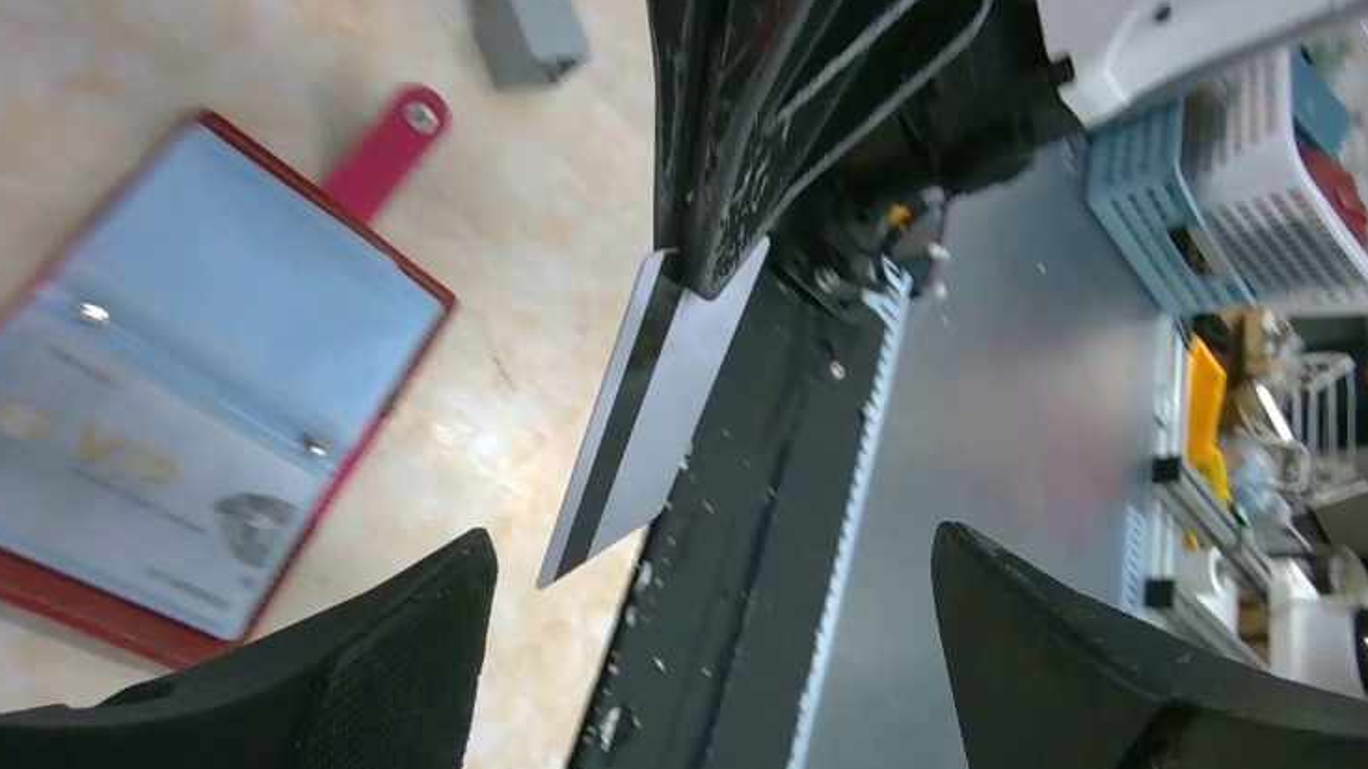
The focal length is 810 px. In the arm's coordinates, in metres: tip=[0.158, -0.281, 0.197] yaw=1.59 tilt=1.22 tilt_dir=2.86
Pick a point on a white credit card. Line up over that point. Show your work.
White credit card: pixel (82, 468)
Going straight down, the gripper lands at: (577, 564)
Error right in the picture ~ -0.094 m
Error up in the picture ~ 0.029 m
Picture right, in the arm's axes = (cos(yaw), sin(yaw)) = (cos(1.59), sin(1.59)) = (-0.019, 1.000)
Picture up, in the arm's axes = (-sin(yaw), cos(yaw)) = (-1.000, -0.019)
Move = error right * picture right + error up * picture up = -0.094 * (-0.019, 1.000) + 0.029 * (-1.000, -0.019) = (-0.027, -0.095) m
Target = tip + move = (0.158, -0.281) + (-0.027, -0.095) = (0.131, -0.376) m
Length of the move = sqrt((-0.027)**2 + (-0.095)**2) = 0.099 m
Already lined up (within 0.02 m)? 0.099 >= 0.02, so no
